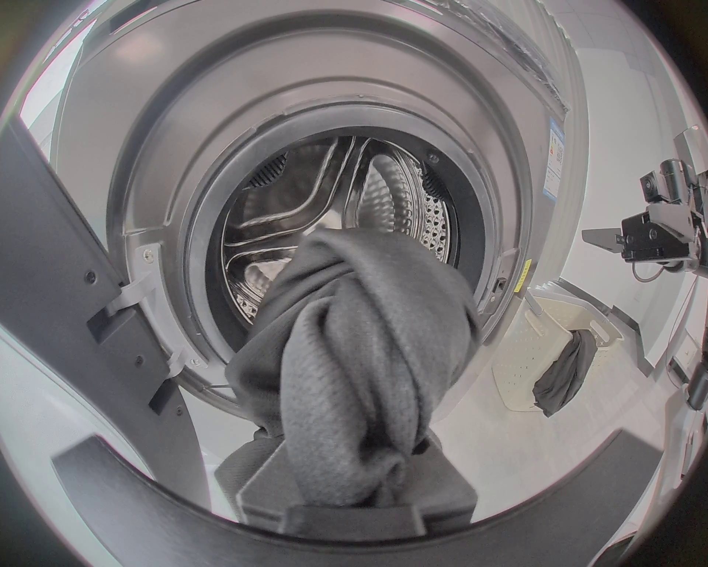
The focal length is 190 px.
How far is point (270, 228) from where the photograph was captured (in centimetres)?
38.7

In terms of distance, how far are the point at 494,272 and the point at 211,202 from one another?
0.300 metres

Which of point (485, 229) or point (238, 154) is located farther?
point (485, 229)

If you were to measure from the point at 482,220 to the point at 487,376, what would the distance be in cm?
71.3

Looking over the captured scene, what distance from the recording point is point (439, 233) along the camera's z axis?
259mm

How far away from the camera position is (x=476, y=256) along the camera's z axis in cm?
20.2

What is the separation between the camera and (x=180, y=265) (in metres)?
0.109

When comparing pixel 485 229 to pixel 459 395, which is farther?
pixel 459 395

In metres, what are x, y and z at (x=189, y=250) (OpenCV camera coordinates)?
(-0.114, -0.023, 0.107)

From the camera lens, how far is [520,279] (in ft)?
0.757

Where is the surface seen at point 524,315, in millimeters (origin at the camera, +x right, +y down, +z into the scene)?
(532, 101, 466)

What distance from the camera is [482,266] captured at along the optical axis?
19.7cm

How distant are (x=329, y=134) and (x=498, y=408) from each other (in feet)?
2.664

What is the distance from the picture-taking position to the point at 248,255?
1.320ft

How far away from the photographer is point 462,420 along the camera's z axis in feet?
1.499

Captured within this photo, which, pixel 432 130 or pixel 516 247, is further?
pixel 516 247

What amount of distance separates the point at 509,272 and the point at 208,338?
1.193ft

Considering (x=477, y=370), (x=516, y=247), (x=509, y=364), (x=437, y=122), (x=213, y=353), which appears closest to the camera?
(x=437, y=122)

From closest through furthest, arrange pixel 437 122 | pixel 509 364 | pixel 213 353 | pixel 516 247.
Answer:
pixel 437 122 < pixel 213 353 < pixel 516 247 < pixel 509 364

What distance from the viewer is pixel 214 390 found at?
17.2 centimetres

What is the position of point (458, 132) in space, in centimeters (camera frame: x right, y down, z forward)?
(8.8, -12.6, 12.2)

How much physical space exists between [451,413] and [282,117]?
72.5 centimetres

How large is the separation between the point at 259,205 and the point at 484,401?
87.0 cm
